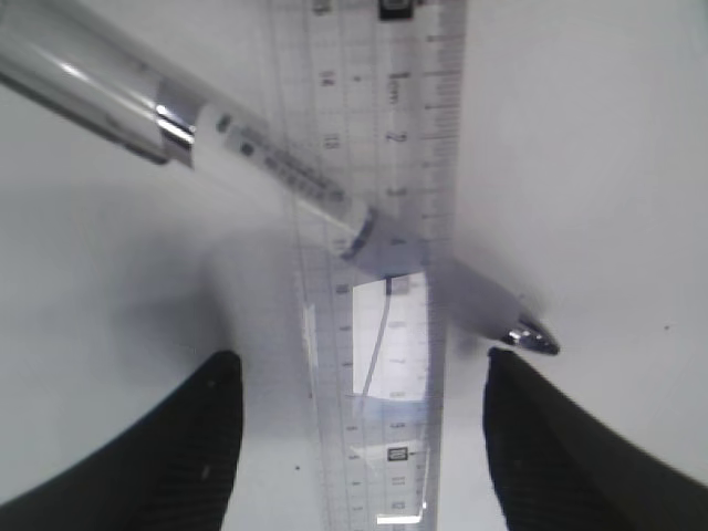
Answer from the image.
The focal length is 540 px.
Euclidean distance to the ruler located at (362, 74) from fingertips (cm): 6.7
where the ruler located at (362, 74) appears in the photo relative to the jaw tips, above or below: above
